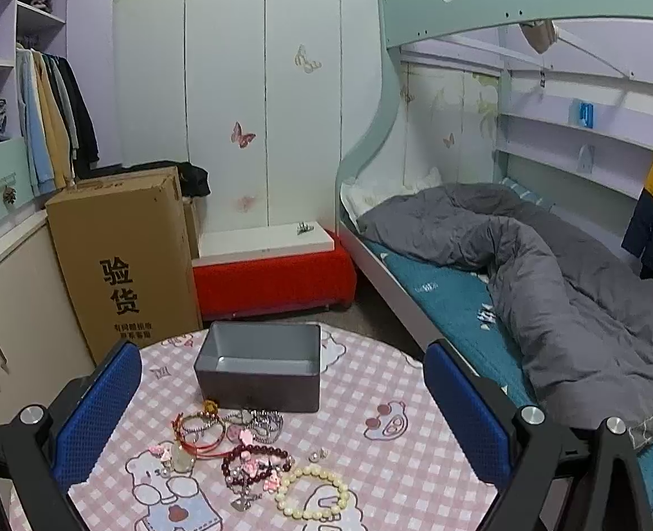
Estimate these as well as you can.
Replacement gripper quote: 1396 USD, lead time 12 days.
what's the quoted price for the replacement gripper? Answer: 1396 USD
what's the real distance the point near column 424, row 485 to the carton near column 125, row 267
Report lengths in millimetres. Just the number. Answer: 1069
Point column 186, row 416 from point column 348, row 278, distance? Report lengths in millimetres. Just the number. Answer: 1381
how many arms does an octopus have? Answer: An octopus has eight arms.
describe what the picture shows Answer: A gripper with blue pads reaches over a pink checked tabletop holding jewelry and an open container, in a bedroom with a bed and butterfly-decorated walls.
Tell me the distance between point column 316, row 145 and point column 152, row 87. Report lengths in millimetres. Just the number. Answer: 900
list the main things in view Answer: A bed with a grey quilt, a cardboard box, hanging clothes, a red-covered low piece with a white top, and a table with a grey bin and some bracelets.
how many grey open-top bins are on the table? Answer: There is one grey open-top bin on the table.
